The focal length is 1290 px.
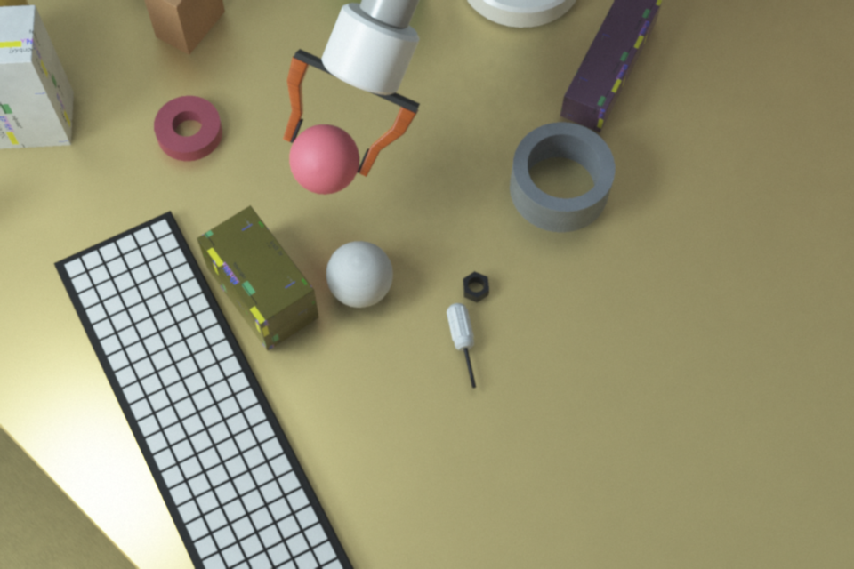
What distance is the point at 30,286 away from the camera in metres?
1.317

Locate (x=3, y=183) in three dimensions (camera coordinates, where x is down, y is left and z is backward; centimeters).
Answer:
(-10.7, 45.0, -136.5)

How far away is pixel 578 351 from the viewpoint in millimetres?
1294

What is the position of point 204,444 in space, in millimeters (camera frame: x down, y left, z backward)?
(154, 213, -1233)

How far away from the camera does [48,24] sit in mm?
1449

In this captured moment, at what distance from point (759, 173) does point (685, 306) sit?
0.592 ft

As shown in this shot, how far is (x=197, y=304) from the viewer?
1.292 m

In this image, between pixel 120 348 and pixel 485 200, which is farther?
pixel 485 200

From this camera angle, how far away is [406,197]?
136.4cm

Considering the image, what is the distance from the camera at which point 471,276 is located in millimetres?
1312

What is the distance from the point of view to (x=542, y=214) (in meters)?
1.323

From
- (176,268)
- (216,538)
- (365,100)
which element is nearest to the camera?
(216,538)

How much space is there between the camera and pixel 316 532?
3.935 ft

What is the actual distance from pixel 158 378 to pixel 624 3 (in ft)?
2.120

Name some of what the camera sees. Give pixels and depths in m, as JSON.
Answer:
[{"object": "box", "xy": [609, 62], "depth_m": 1.387}, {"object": "nut", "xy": [475, 279], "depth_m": 1.318}]

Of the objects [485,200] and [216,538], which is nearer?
[216,538]

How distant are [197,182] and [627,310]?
0.472 metres

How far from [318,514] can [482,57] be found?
0.548m
